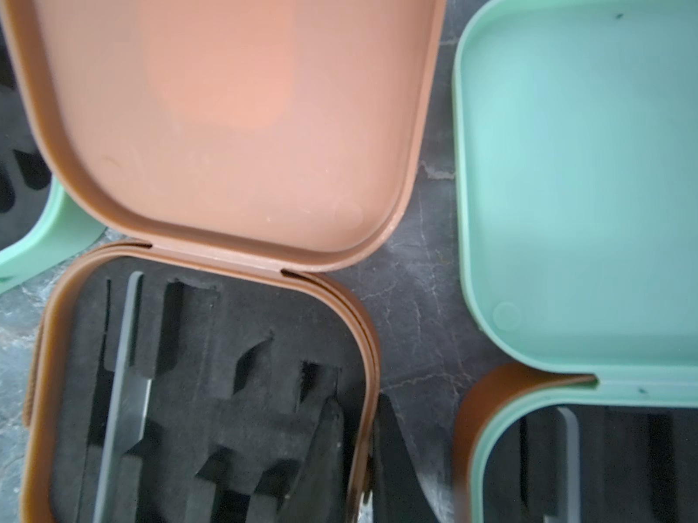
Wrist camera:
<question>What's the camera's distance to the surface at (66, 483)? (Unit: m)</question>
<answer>Approx. 0.098m</answer>
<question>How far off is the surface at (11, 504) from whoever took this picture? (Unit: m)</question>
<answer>Approx. 0.123m</answer>
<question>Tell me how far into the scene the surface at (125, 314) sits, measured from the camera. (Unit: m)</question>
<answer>Approx. 0.095m</answer>
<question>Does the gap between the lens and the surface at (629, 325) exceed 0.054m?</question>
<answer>Yes</answer>
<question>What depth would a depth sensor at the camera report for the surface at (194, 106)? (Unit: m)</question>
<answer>Approx. 0.079m</answer>
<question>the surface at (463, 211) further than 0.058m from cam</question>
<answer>Yes</answer>
